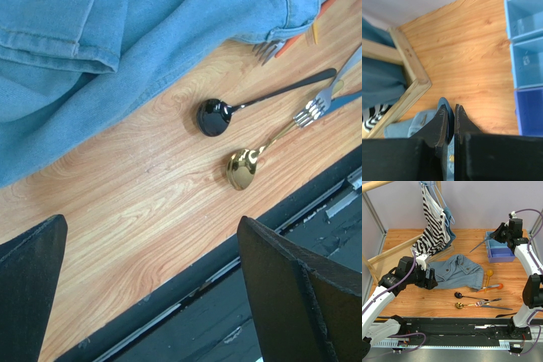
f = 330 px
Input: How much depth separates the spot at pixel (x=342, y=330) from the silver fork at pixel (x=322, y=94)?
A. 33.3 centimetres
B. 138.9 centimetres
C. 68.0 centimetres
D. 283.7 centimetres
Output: A.
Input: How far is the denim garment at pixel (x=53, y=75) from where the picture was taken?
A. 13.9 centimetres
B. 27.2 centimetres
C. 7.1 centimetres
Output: B.
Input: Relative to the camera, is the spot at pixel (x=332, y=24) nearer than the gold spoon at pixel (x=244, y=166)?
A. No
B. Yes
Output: A.
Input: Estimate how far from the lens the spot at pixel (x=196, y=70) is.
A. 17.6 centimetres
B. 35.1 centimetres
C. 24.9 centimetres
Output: B.
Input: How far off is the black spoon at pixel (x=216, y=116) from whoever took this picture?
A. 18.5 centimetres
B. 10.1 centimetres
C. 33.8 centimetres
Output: C.
